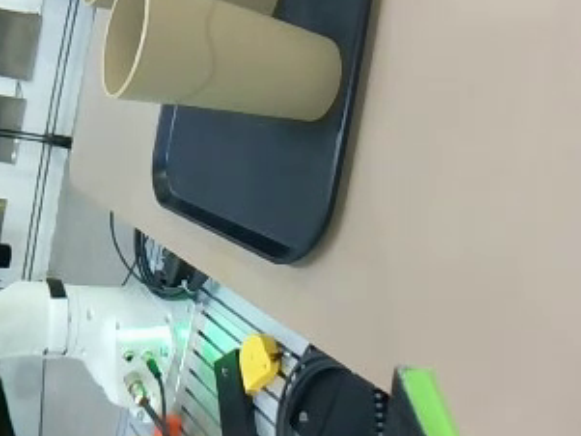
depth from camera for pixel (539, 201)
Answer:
35.1 cm.
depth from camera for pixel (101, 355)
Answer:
96.7 cm.
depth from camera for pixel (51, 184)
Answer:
424.8 cm.
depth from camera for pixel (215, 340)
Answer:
92.0 cm.
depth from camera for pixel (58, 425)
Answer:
421.8 cm.
